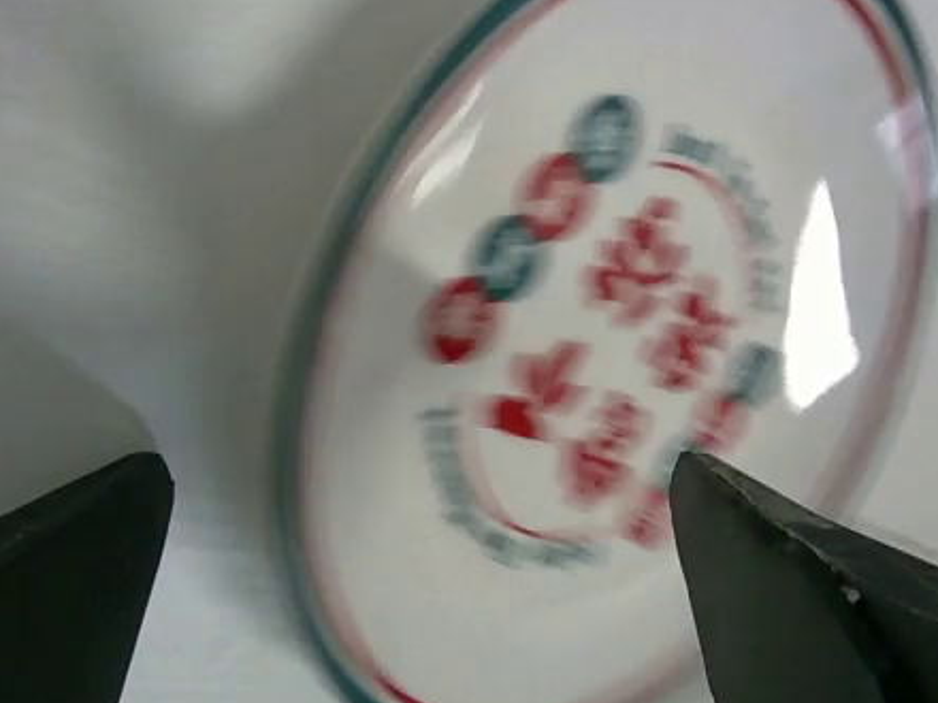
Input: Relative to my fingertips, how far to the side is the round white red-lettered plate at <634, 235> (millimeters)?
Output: right 50 millimeters
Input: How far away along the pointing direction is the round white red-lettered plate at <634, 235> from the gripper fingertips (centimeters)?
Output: 7.0 centimeters
